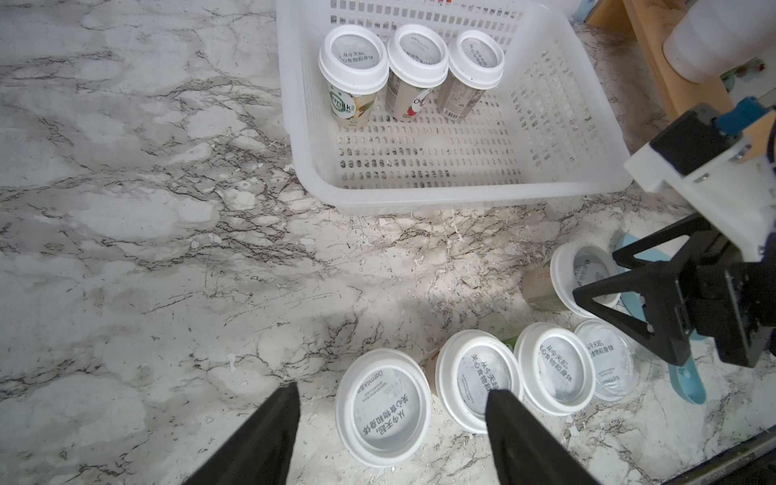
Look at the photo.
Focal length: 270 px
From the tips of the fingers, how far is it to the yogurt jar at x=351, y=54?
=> Around 29.9cm, I'd say.
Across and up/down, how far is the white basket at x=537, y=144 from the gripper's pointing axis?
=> Move the gripper 19.2cm right and 4.0cm up.
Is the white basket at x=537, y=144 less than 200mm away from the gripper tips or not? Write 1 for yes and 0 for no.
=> 0
